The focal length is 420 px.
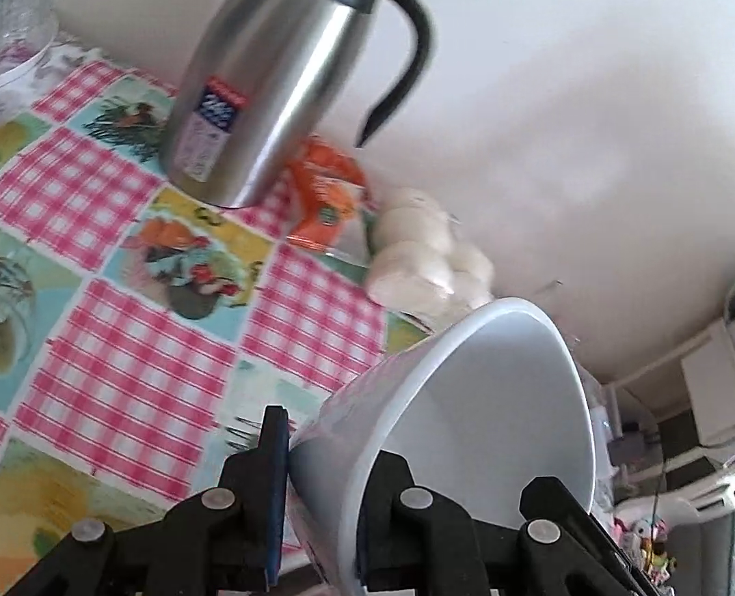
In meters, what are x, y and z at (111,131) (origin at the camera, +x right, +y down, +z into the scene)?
(-0.239, -0.164, 0.323)

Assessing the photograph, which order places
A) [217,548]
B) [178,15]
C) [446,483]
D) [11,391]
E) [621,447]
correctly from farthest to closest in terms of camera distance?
1. [621,447]
2. [178,15]
3. [11,391]
4. [446,483]
5. [217,548]

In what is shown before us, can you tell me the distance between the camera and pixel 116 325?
252 millimetres

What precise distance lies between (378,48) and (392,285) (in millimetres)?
257

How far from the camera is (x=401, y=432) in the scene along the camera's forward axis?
15.6 centimetres

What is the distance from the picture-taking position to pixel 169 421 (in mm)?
245

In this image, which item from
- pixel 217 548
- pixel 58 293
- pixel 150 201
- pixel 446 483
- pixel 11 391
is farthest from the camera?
pixel 150 201

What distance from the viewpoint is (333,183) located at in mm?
403

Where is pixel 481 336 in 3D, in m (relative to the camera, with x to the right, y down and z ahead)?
(0.039, 0.013, 0.140)

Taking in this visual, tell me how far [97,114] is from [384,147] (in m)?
0.327

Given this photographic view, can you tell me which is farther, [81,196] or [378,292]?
[378,292]

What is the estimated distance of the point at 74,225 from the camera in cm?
26.0

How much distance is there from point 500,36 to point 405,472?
441mm

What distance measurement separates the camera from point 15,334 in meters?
0.200

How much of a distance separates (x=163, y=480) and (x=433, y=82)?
0.453m

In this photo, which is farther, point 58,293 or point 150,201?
point 150,201

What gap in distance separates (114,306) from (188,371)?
0.235ft

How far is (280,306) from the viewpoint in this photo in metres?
0.348

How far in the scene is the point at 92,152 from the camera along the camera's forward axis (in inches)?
11.82

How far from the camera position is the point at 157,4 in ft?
1.144

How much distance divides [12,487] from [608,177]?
66.2cm

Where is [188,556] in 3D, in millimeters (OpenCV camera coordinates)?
(-29, 44, 57)

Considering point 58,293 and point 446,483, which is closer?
point 446,483
